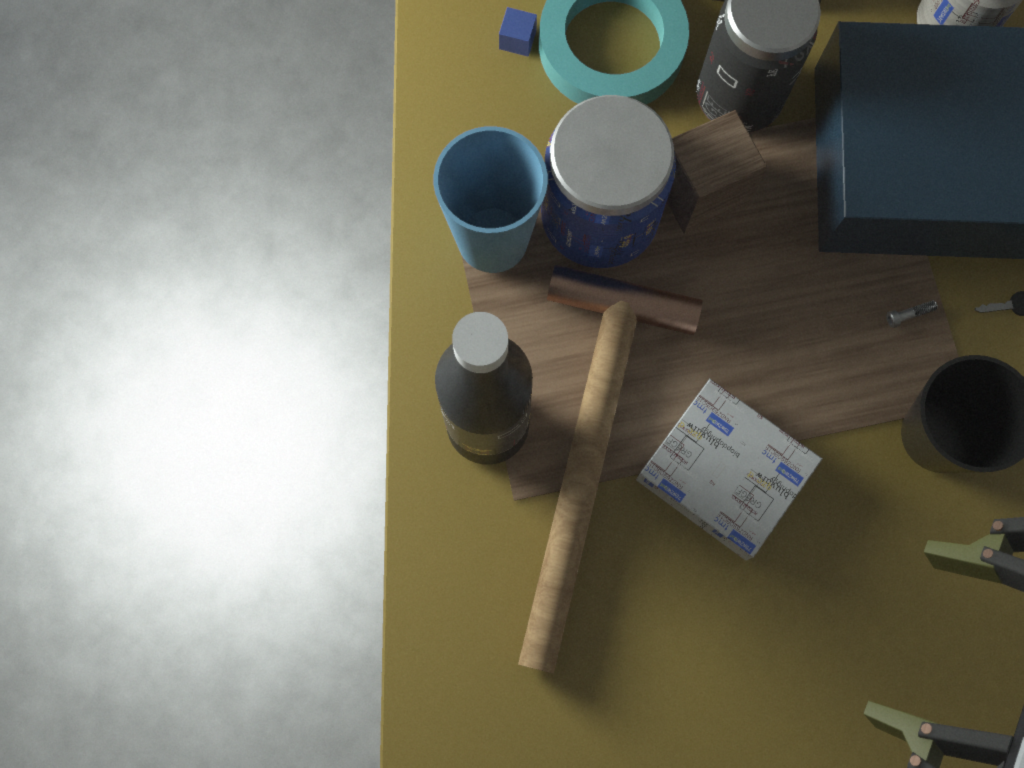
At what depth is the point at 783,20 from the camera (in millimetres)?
804

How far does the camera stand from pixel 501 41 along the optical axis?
0.926 metres

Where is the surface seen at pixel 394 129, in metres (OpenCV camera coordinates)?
(-0.091, -0.196, 0.924)

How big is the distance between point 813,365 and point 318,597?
39.97 inches

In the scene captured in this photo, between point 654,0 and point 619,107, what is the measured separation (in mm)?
169

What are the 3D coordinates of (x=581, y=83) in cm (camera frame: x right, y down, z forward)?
(5.3, -22.7, 90.6)

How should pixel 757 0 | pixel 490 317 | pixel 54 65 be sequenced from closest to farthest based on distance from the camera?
pixel 490 317
pixel 757 0
pixel 54 65

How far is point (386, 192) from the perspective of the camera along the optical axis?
184.8 cm

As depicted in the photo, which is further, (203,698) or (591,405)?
(203,698)

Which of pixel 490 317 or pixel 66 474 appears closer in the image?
pixel 490 317

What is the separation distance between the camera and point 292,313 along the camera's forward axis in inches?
70.97

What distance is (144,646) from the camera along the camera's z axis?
169.0cm

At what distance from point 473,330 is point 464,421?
0.317 ft

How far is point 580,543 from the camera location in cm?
82.8

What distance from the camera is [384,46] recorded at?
74.99 inches

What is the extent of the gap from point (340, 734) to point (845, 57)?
46.47 inches

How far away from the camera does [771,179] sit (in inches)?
35.93

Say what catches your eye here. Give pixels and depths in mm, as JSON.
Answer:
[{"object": "cup", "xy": [491, 195], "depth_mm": 883}, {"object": "hammer", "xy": [591, 436], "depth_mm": 841}]
